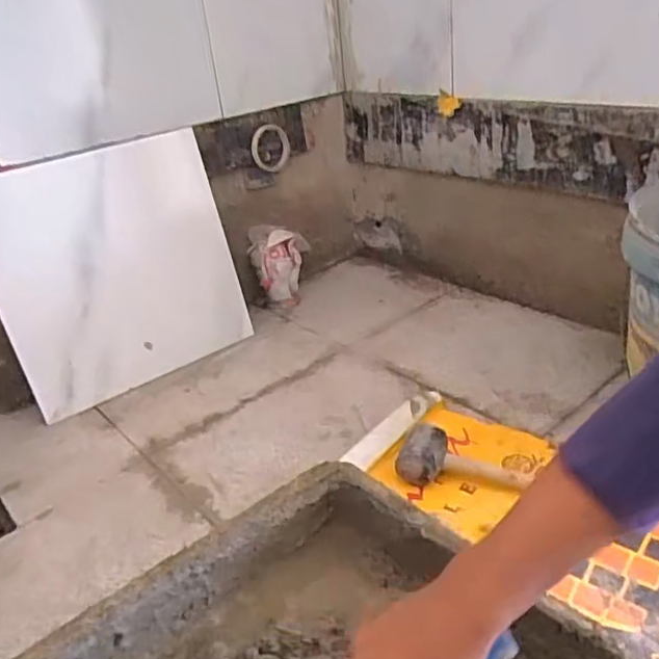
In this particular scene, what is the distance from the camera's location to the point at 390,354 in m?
1.111

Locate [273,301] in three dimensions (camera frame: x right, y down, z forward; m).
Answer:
(-0.116, -0.058, 1.319)

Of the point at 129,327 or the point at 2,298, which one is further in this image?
the point at 129,327

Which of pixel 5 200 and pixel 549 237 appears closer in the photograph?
pixel 5 200

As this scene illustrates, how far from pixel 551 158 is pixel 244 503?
715 mm

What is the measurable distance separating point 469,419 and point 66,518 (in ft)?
1.886

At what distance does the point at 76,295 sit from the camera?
111.3cm

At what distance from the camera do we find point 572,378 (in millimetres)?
979

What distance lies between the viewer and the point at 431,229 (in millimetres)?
1356

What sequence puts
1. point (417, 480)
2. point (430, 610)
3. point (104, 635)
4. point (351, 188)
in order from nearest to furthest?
point (430, 610) → point (104, 635) → point (417, 480) → point (351, 188)

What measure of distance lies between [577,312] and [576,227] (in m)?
0.164

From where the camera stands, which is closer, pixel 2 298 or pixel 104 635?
pixel 104 635

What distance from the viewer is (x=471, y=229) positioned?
1293 millimetres

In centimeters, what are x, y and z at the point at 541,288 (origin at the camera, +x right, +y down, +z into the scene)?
(38.9, -7.6, 115.4)

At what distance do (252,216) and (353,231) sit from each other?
0.294 metres

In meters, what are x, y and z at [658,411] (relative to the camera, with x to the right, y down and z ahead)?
(0.191, 0.047, 0.363)

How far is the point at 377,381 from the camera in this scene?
3.437ft

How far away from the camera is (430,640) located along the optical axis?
0.377 meters

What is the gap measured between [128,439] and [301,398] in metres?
0.280

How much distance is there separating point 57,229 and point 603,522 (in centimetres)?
95.1

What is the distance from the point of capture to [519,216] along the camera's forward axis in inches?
43.33

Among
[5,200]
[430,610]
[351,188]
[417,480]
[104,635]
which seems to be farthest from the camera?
[351,188]

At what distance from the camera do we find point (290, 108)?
1.245 m
